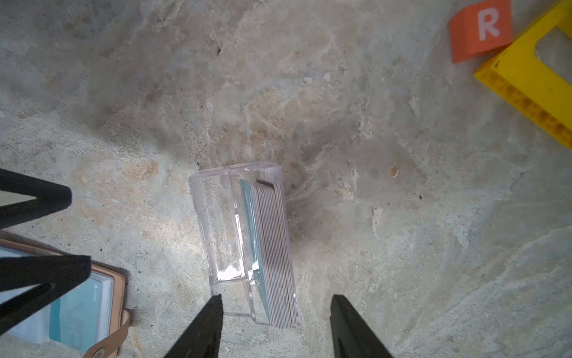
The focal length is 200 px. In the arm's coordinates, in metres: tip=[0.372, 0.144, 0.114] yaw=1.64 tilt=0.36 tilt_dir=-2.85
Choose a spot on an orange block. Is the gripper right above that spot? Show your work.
Orange block: at (480, 30)
Where the gripper would land: (277, 275)
Error right in the image ≈ 0.139 m
Error up in the image ≈ 0.150 m
Image right, in the arm's axes = (cos(yaw), sin(yaw)) = (cos(1.64), sin(1.64)) = (-0.069, 0.998)
Image up, in the arm's axes = (-sin(yaw), cos(yaw)) = (-0.998, -0.069)
Move = error right × image right + error up × image up = 0.139 × (-0.069, 0.998) + 0.150 × (-0.998, -0.069) = (-0.159, 0.128) m
Goal = tip + move = (0.372, 0.144) + (-0.159, 0.128) = (0.213, 0.272) m
Distance to move = √((-0.159)² + 0.128²) = 0.204 m
Lined up (within 0.02 m)? 0.204 ≥ 0.02, so no
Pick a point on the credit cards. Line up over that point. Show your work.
Credit cards: at (276, 248)
Where the gripper would land: (277, 275)
Error right in the image ≈ -0.001 m
Error up in the image ≈ 0.016 m
Image right, in the arm's axes = (cos(yaw), sin(yaw)) = (cos(1.64), sin(1.64)) = (-0.069, 0.998)
Image up, in the arm's axes = (-sin(yaw), cos(yaw)) = (-0.998, -0.069)
Move = error right × image right + error up × image up = -0.001 × (-0.069, 0.998) + 0.016 × (-0.998, -0.069) = (-0.016, -0.002) m
Goal = tip + move = (0.372, 0.144) + (-0.016, -0.002) = (0.356, 0.142) m
Distance to move = √((-0.016)² + (-0.002)²) = 0.016 m
Already lined up (within 0.02 m)? 0.016 < 0.02, so yes
